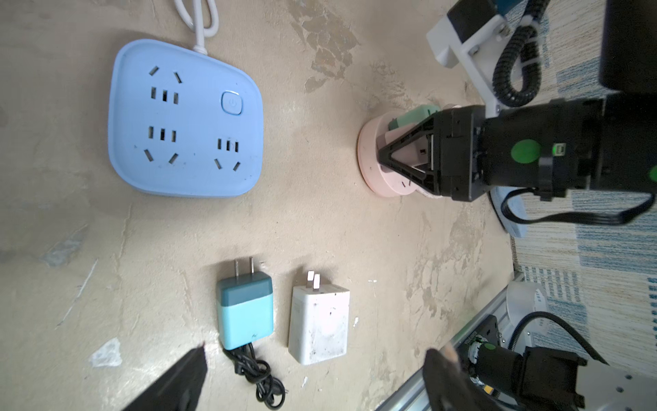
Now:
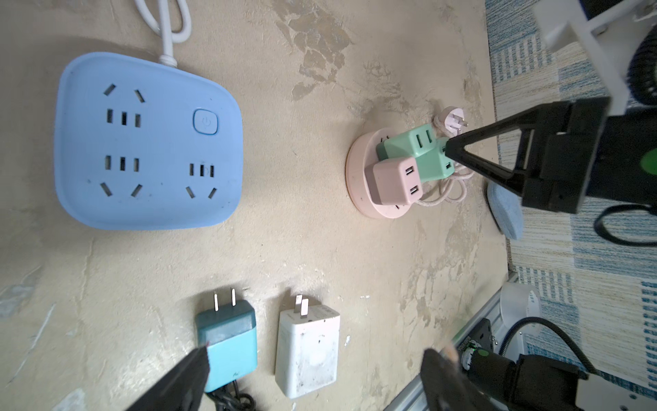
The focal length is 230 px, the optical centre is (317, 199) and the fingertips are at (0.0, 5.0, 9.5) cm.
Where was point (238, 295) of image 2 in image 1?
[255, 266]
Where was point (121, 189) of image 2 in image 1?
[161, 156]
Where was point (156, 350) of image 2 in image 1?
[182, 311]
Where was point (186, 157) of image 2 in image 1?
[215, 132]
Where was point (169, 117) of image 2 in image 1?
[201, 97]
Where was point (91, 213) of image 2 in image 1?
[136, 174]
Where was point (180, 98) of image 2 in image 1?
[210, 81]
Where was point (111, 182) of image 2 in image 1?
[153, 149]
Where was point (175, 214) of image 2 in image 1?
[205, 181]
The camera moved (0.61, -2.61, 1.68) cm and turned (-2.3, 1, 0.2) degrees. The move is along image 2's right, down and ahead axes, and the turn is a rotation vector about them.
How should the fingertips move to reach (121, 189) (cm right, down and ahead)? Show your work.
Match in image 1: (161, 156)
Lens distortion: small
Corrected for the turn = (161, 156) rotated by (2.3, -1, -0.2) degrees = (154, 146)
Disparity in y = 146 - 189 = -43 px
Pixels from centre = 146 - 199 = -53 px
Depth = (focal length × move down - pixels from centre × move ahead) / disparity = (230 × (-2.61) - (-53) × 1.68) / (-43) = (-600.3 - (-89.04)) / (-43) = -511.26 / (-43) = 11.9 cm
Right of the camera = (x - centre x) × depth / focal length = (121 - 317) × 11.9 / 230 = -10.1 cm
Down from the camera = (y - centre y) × depth / focal length = (189 - 199) × 11.9 / 230 = -0.5 cm
Offset = (right, down, depth) - fingertips = (-10.1, -0.5, 11.9) - (0.0, 5.0, 9.5) = (-10.1, -5.5, 2.4) cm
Between the fingers? no
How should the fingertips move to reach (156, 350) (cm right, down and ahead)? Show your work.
Match in image 1: (182, 311)
Lens distortion: small
Corrected for the turn = (182, 311) rotated by (2.3, -1, -0.2) degrees = (179, 301)
Disparity in y = 301 - 350 = -49 px
Pixels from centre = 301 - 199 = 102 px
Depth = (focal length × move down - pixels from centre × move ahead) / disparity = (230 × (-2.61) - 102 × 1.68) / (-49) = (-600.3 - 171.36) / (-49) = -771.66 / (-49) = 15.7 cm
Right of the camera ≈ -11.0 cm
Down from the camera ≈ 9.7 cm
Offset = (right, down, depth) - fingertips = (-11.0, 9.7, 15.7) - (0.0, 5.0, 9.5) = (-11.0, 4.7, 6.2) cm
Between the fingers? no
